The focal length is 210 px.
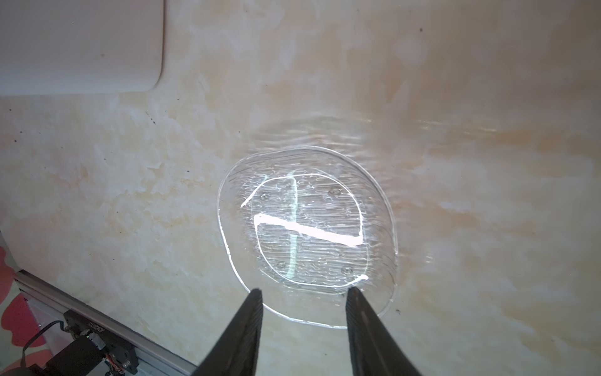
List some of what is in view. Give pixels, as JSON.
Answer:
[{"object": "clear glass plate", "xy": [305, 234]}]

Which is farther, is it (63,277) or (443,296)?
(63,277)

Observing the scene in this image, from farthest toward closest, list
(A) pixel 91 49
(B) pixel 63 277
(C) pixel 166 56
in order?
1. (B) pixel 63 277
2. (C) pixel 166 56
3. (A) pixel 91 49

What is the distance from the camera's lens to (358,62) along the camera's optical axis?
0.131 m

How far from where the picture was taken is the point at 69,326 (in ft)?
1.442

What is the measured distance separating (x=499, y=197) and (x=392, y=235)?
6.6cm

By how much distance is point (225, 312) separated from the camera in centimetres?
25.6

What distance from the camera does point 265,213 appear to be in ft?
0.623

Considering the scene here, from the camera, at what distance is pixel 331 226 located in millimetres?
170

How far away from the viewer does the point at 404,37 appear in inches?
4.69

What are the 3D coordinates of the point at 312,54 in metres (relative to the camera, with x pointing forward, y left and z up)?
(0.138, -0.006, 0.077)

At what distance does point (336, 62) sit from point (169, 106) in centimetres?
15.5

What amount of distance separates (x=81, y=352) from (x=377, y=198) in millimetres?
593

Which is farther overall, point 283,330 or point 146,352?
point 146,352

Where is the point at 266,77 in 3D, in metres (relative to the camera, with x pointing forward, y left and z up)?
(0.153, 0.027, 0.070)

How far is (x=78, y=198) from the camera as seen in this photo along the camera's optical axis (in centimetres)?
29.6

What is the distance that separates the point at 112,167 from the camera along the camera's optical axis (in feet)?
0.815

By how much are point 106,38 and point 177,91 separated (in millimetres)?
52
